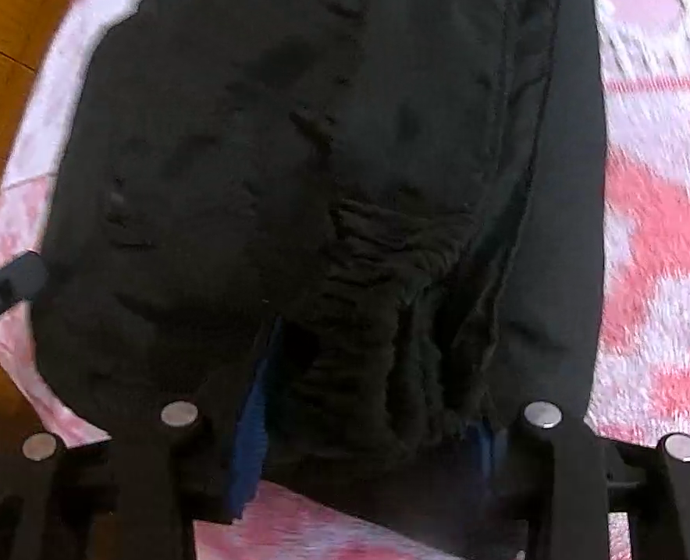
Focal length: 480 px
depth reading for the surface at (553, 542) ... 56 millimetres.
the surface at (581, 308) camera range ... 137 millimetres.
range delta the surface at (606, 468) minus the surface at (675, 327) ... -64 millimetres.
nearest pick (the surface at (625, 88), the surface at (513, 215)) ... The surface at (513, 215).
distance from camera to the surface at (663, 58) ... 147 millimetres.
